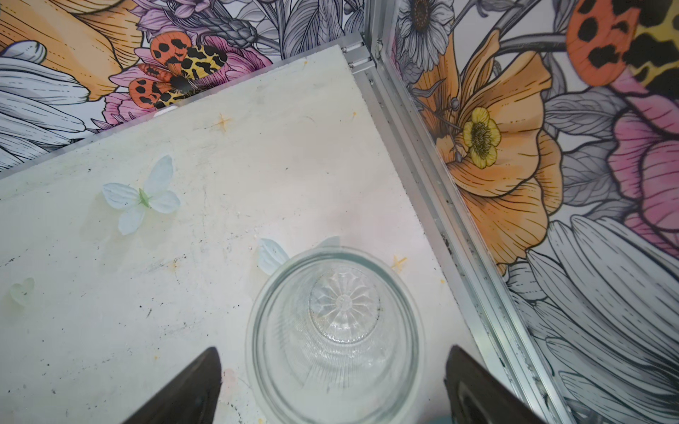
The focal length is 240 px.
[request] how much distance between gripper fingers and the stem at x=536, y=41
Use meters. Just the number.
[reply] 0.258
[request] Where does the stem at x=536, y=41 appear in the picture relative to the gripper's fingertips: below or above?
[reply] above
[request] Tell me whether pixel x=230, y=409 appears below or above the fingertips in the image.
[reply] below
